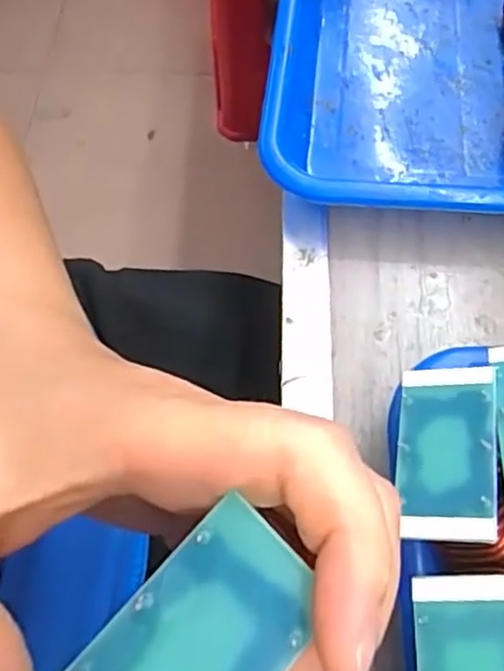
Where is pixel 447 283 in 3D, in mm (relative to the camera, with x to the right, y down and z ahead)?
(85, -23, 269)

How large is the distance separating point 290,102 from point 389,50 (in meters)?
0.076

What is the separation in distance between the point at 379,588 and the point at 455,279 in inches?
6.98

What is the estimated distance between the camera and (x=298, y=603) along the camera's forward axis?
0.430ft

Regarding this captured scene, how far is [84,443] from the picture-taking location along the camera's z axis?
0.144 metres

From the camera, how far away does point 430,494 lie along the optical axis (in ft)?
0.617

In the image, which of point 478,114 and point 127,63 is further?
point 127,63

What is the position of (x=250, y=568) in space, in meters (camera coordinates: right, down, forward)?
(0.001, 0.044, 0.134)

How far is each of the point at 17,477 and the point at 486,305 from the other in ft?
0.635

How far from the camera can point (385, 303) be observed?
268mm

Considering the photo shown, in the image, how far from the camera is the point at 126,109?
1.291 m

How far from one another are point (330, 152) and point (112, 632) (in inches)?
8.63

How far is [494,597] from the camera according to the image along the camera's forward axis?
172 mm

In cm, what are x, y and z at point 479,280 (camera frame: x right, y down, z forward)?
(9.9, -2.4, 26.8)

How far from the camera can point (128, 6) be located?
4.427ft

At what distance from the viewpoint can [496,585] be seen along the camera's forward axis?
17.3 cm

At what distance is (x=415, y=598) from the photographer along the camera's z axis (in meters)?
0.182

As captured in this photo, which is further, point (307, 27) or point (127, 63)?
point (127, 63)

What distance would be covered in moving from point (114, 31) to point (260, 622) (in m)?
1.447
